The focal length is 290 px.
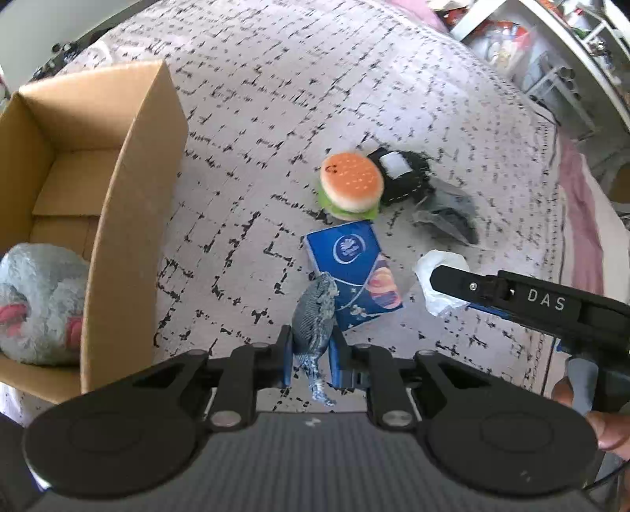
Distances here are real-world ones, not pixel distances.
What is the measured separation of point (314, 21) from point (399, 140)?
0.260 meters

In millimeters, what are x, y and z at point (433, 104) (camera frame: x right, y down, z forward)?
(155, -200, 311)

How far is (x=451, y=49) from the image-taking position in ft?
1.300

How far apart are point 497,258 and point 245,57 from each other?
363mm

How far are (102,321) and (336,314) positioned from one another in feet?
0.456

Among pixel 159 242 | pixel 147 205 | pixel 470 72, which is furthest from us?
pixel 470 72

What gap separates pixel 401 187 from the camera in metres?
0.234

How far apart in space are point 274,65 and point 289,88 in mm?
47

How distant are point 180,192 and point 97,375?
6.41 inches

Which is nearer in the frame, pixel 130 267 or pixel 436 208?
pixel 130 267

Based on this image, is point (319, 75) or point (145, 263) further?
point (319, 75)

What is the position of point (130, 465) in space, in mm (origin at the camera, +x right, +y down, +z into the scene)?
(-35, 39, 38)

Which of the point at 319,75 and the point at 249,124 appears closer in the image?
the point at 249,124

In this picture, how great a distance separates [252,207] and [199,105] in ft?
0.435

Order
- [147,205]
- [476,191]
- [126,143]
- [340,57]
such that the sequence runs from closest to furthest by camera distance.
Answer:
[126,143] < [147,205] < [476,191] < [340,57]

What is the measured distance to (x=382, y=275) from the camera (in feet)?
0.669

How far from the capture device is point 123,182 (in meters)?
0.119

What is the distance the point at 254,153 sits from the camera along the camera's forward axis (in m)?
0.238

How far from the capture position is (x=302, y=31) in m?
0.318

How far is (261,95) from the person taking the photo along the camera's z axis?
262 mm

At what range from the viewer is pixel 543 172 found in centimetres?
36.2

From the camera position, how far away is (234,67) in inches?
10.52

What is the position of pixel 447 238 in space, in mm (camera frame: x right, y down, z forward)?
(127, -23, 252)
